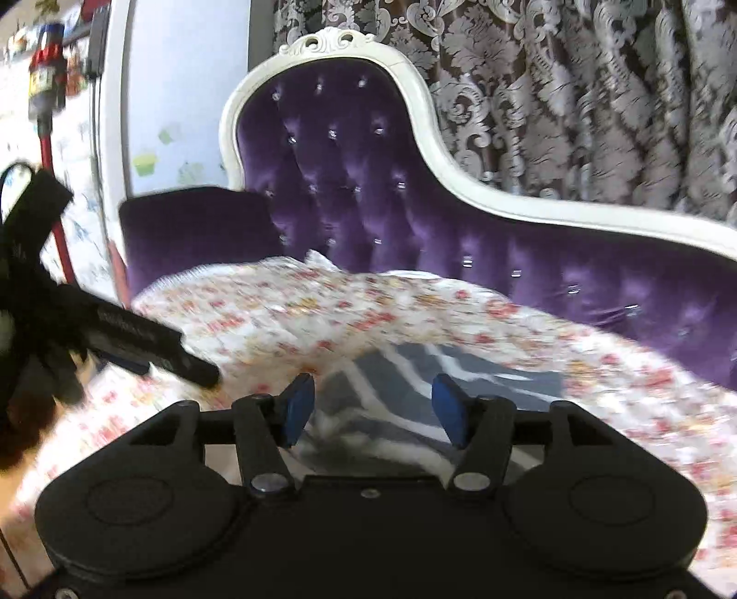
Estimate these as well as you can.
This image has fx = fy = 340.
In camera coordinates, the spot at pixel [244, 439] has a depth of 7.1 cm.
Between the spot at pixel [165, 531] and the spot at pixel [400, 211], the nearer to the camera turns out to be the spot at pixel [165, 531].
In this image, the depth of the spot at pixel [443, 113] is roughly 55.4 cm.
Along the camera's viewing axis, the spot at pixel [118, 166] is 62.6 cm out.
